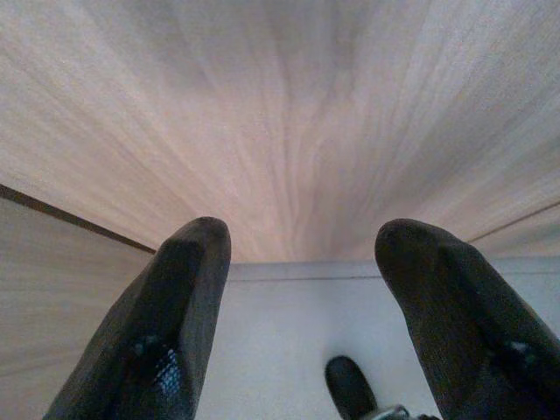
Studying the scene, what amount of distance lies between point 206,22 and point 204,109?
5.5cm

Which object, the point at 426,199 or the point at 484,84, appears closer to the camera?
the point at 484,84

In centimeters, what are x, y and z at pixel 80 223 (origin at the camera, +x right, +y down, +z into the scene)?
(-20.0, 1.7, 35.2)

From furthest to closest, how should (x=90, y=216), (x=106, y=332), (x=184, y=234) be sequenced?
(x=90, y=216) → (x=184, y=234) → (x=106, y=332)

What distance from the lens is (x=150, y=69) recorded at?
0.434 ft

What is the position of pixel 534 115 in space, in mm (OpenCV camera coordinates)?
(125, -44, 173)

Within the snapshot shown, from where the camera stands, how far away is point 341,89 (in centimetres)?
14.8

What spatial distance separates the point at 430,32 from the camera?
0.118 metres

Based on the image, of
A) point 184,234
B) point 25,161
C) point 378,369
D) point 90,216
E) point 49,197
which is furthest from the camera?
point 378,369

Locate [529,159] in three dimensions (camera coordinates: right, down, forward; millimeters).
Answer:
(162, -30, 229)

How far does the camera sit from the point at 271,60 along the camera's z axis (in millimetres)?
127

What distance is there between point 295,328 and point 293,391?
0.110m

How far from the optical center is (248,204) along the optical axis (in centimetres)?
31.9

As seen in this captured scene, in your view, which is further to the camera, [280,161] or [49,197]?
[49,197]

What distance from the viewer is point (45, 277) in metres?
0.309

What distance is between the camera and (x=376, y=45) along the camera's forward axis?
122 mm

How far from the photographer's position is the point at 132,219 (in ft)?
1.202

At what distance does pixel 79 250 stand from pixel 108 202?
75 mm

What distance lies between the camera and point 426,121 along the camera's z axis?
0.178 m

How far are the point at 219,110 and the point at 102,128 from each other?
6.2 centimetres

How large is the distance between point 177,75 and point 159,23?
0.089ft

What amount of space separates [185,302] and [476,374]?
5.2 cm

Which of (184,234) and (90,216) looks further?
(90,216)
